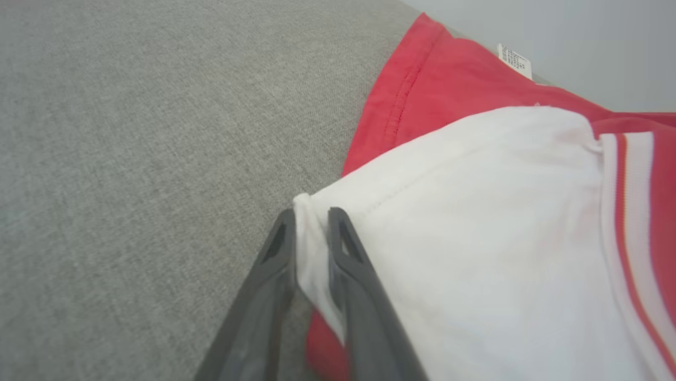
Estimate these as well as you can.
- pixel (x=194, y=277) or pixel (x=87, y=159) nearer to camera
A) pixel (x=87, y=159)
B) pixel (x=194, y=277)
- B)
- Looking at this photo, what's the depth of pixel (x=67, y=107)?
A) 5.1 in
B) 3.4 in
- A)
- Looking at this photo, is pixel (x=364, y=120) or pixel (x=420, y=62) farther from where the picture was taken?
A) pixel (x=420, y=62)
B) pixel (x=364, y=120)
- A)
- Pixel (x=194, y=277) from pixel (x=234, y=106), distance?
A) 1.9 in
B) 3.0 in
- B)
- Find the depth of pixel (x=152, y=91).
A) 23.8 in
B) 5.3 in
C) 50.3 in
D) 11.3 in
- B)
